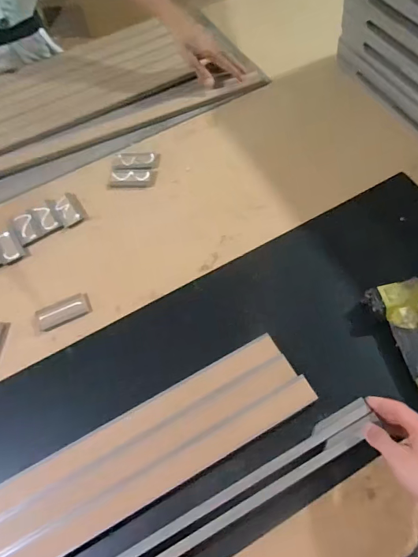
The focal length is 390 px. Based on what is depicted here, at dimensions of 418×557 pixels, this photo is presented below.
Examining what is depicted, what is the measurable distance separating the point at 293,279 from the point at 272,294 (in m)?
0.043

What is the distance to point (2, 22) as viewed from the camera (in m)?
0.908

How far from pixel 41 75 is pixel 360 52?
2.324 ft

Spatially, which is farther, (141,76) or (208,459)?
(141,76)

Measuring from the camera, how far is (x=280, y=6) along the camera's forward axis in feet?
3.526

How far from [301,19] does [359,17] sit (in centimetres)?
39.2

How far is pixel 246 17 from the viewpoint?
3.582 feet

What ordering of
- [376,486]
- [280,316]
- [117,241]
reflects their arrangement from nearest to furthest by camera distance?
[376,486] → [280,316] → [117,241]

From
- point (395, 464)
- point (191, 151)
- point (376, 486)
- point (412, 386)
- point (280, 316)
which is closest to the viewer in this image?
point (395, 464)

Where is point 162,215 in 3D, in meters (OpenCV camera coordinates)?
(-0.084, -0.114, 0.745)

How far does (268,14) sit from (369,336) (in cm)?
95.1

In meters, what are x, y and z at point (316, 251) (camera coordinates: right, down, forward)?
(0.182, -0.043, 0.641)

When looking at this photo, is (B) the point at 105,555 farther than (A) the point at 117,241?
No

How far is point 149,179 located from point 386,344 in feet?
1.748

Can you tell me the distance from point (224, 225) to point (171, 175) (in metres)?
0.161

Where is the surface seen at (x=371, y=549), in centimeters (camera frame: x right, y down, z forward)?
(19.9, 33.5, 43.7)

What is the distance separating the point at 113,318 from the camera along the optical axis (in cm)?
65.2

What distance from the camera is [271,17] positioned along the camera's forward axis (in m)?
1.088

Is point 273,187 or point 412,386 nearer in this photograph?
point 412,386

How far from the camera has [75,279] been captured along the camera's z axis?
2.265 ft

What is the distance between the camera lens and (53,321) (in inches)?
25.64

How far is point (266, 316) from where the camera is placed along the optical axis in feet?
2.076

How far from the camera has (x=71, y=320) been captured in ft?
2.149
